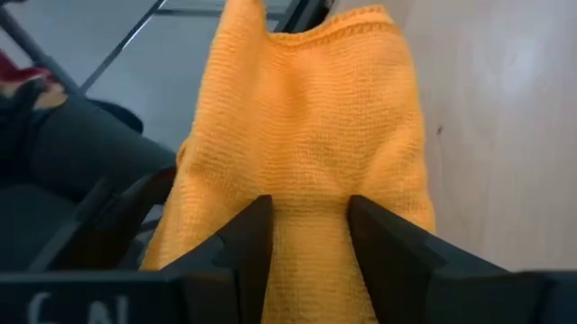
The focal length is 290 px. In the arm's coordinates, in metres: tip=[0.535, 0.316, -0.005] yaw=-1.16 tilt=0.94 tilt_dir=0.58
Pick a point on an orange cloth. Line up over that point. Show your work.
Orange cloth: at (305, 138)
Spot straight below the gripper: (317, 212)
Offset right in the picture: about -0.001 m
Offset up in the picture: about 0.021 m
Picture right, in the arm's axes = (cos(yaw), sin(yaw)) = (cos(-1.16), sin(-1.16)) = (0.399, -0.917)
Picture up, in the arm's axes = (-sin(yaw), cos(yaw)) = (0.917, 0.399)
Move = offset right * picture right + offset up * picture up = -0.001 * (0.399, -0.917) + 0.021 * (0.917, 0.399) = (0.019, 0.009) m
Target = tip + move = (0.535, 0.316) + (0.019, 0.009) = (0.554, 0.325) m
Length of the move = sqrt(0.019^2 + 0.009^2) = 0.021 m
Lined up already (within 0.02 m)? 0.021 >= 0.02, so no
